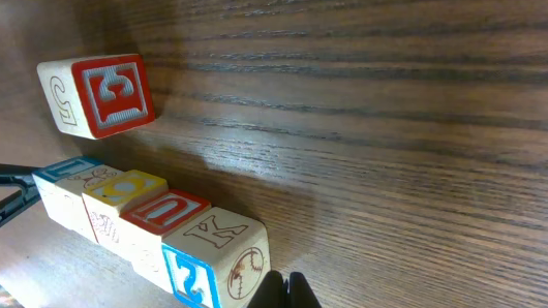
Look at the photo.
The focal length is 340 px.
Compared to 27 millimetres, is the red-lettered block located at (x=94, y=85) wider? Answer yes or no. Answer: yes
